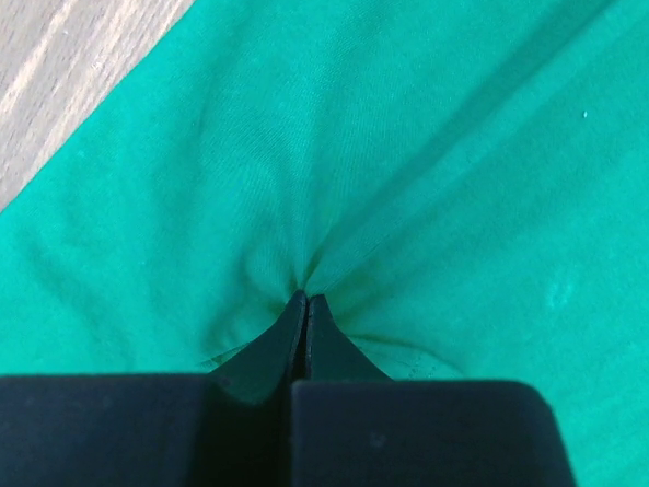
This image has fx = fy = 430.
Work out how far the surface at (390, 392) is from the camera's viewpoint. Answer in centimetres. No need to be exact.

Approx. 3 cm

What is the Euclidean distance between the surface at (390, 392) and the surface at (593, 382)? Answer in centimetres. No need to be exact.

Approx. 16 cm

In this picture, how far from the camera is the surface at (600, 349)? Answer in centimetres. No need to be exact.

Approx. 15 cm

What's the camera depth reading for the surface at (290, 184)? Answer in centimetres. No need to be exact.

Approx. 15 cm

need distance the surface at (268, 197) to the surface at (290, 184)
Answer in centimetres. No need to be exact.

Approx. 1 cm

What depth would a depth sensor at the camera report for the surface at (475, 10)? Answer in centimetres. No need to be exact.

Approx. 13 cm

